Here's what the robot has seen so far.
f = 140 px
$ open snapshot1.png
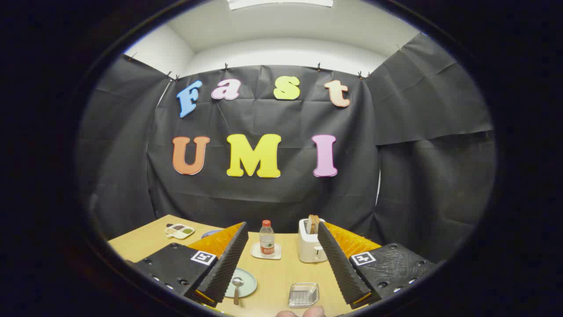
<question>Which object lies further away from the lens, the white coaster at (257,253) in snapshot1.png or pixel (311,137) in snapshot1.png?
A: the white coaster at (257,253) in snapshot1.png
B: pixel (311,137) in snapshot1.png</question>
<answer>B</answer>
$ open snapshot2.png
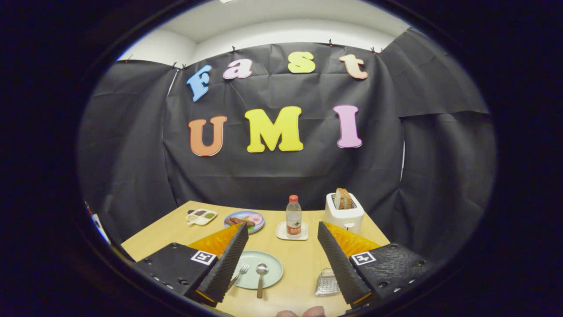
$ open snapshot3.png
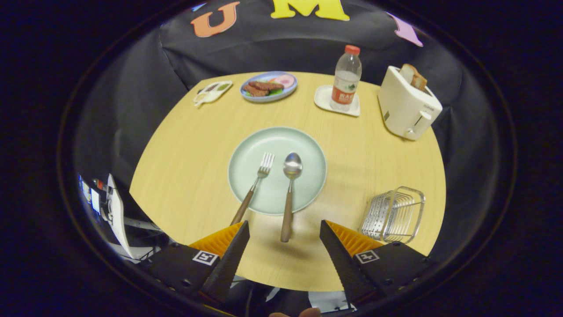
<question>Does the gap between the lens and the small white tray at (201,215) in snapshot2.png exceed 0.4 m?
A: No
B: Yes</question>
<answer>B</answer>
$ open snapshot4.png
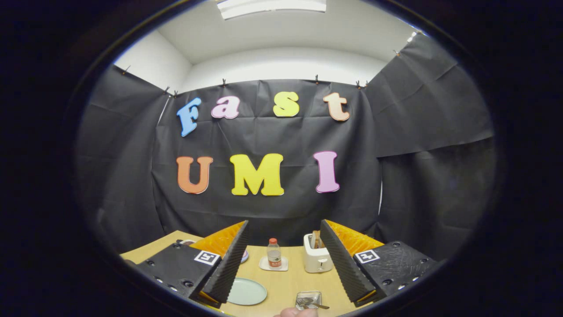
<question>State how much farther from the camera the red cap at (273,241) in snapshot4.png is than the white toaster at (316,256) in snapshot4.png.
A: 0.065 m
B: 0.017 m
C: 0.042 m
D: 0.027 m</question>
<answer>A</answer>
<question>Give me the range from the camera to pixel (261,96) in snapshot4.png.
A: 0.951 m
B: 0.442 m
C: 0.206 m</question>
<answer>A</answer>
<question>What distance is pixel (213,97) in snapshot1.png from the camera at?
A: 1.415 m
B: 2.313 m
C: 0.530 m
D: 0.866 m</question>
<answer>D</answer>
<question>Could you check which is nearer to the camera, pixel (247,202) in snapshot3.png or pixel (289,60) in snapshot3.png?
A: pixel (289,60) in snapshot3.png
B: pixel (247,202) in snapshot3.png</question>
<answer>B</answer>
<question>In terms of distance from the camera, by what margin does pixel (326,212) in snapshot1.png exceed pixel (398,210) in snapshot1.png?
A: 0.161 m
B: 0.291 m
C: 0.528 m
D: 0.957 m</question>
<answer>B</answer>
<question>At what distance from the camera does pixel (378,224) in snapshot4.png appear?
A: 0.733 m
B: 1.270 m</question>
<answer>A</answer>
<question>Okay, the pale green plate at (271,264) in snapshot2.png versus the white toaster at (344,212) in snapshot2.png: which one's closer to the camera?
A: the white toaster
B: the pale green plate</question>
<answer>B</answer>
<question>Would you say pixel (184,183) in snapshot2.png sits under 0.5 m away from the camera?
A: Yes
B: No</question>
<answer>B</answer>
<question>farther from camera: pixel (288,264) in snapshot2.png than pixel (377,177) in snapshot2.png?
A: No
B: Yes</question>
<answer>A</answer>
